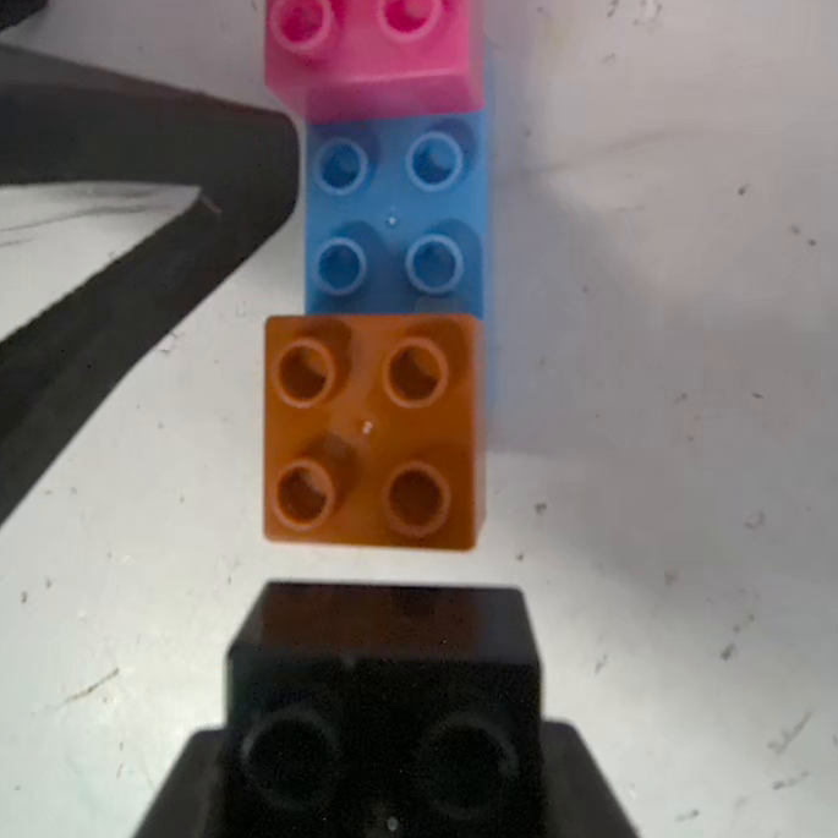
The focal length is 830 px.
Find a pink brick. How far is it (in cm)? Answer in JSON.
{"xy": [370, 32], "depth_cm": 12.1}
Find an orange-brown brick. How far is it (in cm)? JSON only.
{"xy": [378, 455], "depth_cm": 11.8}
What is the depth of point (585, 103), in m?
0.154
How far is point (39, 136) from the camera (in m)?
0.082
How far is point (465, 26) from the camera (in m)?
0.118
